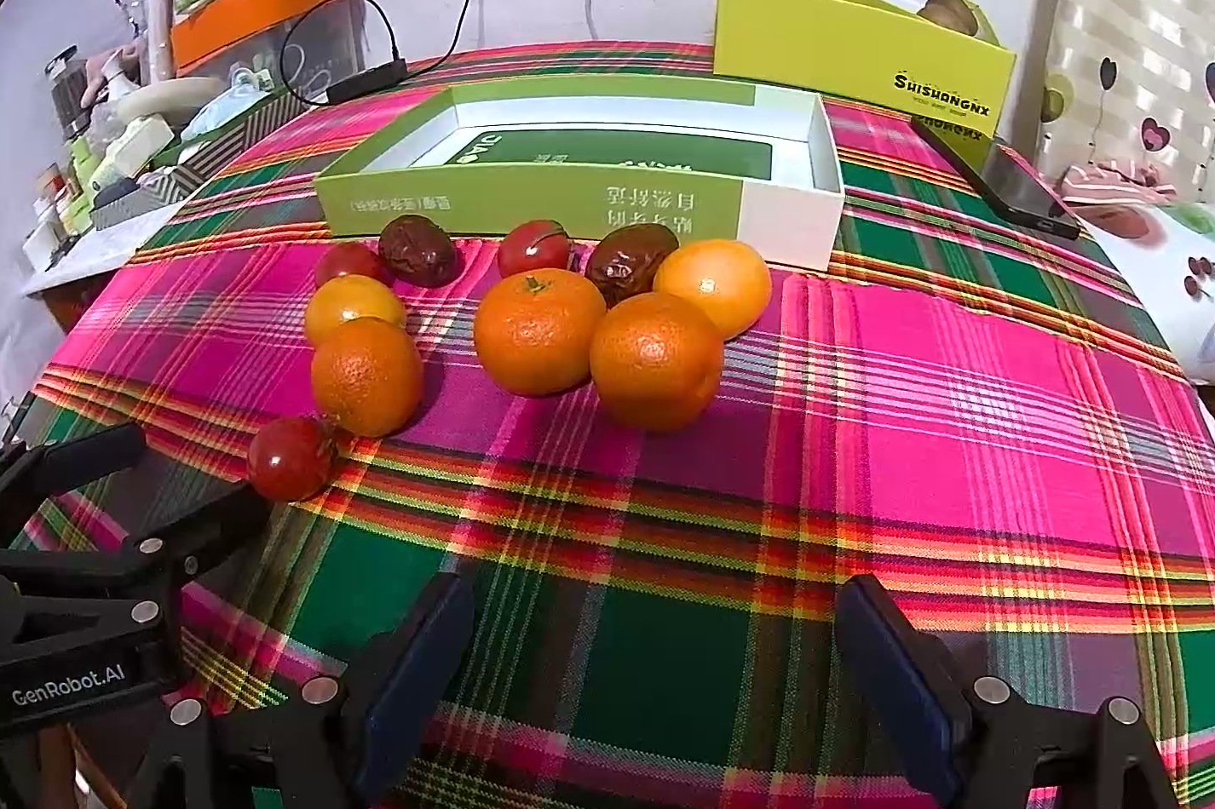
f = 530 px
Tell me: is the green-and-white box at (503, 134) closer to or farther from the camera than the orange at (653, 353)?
farther

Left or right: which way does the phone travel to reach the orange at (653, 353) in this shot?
left

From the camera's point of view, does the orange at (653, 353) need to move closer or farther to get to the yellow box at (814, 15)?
farther

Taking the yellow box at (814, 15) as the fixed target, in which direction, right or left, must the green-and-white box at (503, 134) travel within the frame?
right

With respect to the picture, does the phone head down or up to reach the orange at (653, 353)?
down

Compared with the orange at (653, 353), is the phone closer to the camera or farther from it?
farther

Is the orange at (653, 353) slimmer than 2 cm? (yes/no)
no

